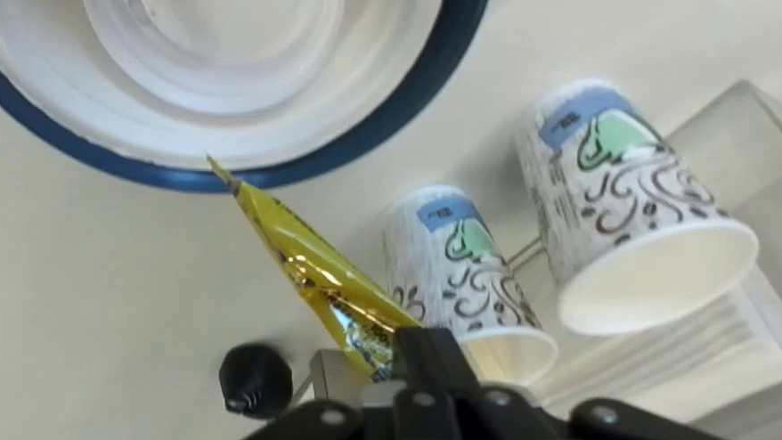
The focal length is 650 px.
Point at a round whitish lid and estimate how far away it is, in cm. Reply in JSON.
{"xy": [225, 47], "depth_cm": 25.8}
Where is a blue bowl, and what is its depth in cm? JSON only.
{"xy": [468, 4], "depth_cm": 22.3}
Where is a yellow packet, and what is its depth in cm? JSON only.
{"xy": [356, 310], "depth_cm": 17.1}
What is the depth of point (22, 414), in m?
0.577
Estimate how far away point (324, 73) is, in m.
0.258
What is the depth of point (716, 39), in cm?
32.8
